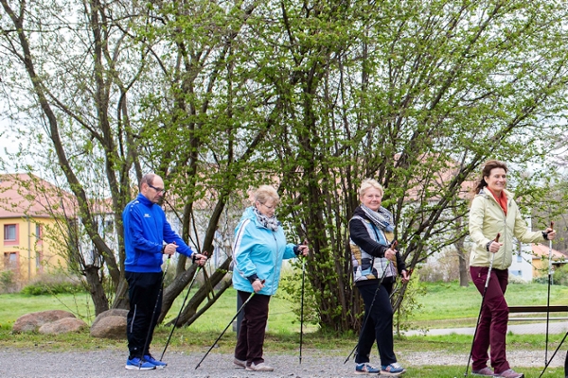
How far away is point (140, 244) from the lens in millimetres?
7105

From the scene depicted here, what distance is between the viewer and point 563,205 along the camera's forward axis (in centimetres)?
1132

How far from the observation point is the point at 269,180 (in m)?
11.6

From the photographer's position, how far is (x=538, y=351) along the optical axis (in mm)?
9977

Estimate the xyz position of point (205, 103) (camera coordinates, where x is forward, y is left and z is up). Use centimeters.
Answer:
(1172, 127, 139)

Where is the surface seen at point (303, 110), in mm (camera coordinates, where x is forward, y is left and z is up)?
(11117, -299, 1219)

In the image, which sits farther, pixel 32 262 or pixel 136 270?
pixel 32 262

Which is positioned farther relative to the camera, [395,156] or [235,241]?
[395,156]

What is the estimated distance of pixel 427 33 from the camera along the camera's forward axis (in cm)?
1119

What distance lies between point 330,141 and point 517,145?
282cm

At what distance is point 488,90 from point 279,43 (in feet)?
10.8

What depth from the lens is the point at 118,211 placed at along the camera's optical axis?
47.4 feet

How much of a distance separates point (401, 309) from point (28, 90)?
27.6ft

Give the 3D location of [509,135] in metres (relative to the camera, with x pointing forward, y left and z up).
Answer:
(11.05, -3.46, 0.82)

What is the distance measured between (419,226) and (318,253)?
1.67 m

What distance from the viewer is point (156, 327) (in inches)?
498

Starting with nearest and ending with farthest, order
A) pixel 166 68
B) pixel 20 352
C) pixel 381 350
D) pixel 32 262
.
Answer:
pixel 381 350 → pixel 20 352 → pixel 166 68 → pixel 32 262

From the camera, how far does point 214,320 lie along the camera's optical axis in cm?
2241

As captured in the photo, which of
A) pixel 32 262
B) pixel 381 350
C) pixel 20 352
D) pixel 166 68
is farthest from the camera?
pixel 32 262

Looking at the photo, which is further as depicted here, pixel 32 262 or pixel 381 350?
pixel 32 262

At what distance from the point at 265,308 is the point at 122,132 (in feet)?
27.6

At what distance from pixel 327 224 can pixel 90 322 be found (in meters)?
6.72

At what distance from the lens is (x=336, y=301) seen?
11.6 m
